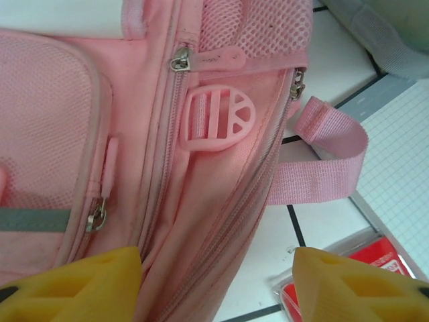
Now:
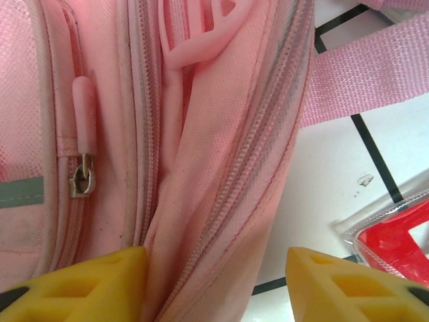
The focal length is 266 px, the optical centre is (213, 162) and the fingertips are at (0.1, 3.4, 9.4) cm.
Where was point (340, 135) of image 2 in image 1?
[279, 216]
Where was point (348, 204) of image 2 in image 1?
[278, 265]
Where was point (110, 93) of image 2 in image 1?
[134, 155]
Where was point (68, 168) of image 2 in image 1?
[90, 206]
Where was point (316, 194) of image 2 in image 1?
[259, 255]
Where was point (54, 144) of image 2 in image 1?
[86, 186]
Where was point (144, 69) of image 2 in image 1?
[167, 146]
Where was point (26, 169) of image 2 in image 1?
[46, 200]
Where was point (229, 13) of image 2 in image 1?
[237, 132]
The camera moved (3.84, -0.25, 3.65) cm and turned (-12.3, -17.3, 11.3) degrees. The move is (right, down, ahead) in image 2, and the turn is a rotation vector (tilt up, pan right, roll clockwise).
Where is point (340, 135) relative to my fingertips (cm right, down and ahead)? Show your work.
Match in image 1: (279, 216)
Lens distortion: small
With the camera's turn undone = (279, 216) rotated by (12.3, 17.3, -11.3) degrees = (377, 137)
Shift in x = 377 − 340 = 37 px
Pixels from centre = 377 − 213 = 164 px
Depth = (focal length × move right − pixels from centre × move ahead) ÷ shift = (266 × 3.84 − 164 × 3.65) ÷ 37 = (1021.44 − 598.6) ÷ 37 = 422.84 ÷ 37 = 11.4 cm
Right of the camera = (x − centre x) × depth ÷ focal length = (340 − 213) × 11.4 ÷ 266 = 5.4 cm
Down from the camera = (y − centre y) × depth ÷ focal length = (135 − 162) × 11.4 ÷ 266 = -1.2 cm
Offset = (right, down, depth) − fingertips = (5.4, -1.2, 11.4) − (0.1, 3.4, 9.4) = (5.3, -4.6, 2.0) cm
Between the fingers? no
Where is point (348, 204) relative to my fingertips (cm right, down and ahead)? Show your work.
Match in image 1: (278, 265)
Lens distortion: small
With the camera's turn undone = (278, 265) rotated by (12.3, 17.3, -11.3) degrees = (382, 189)
Shift in x = 382 − 348 = 34 px
Pixels from centre = 382 − 213 = 169 px
Depth = (focal length × move right − pixels from centre × move ahead) ÷ shift = (266 × 3.84 − 169 × 3.65) ÷ 34 = (1021.44 − 616.85) ÷ 34 = 404.59 ÷ 34 = 11.9 cm
Right of the camera = (x − centre x) × depth ÷ focal length = (348 − 213) × 11.9 ÷ 266 = 6.0 cm
Down from the camera = (y − centre y) × depth ÷ focal length = (204 − 162) × 11.9 ÷ 266 = 1.9 cm
Offset = (right, down, depth) − fingertips = (6.0, 1.9, 11.9) − (0.1, 3.4, 9.4) = (5.9, -1.5, 2.5) cm
Between the fingers? no
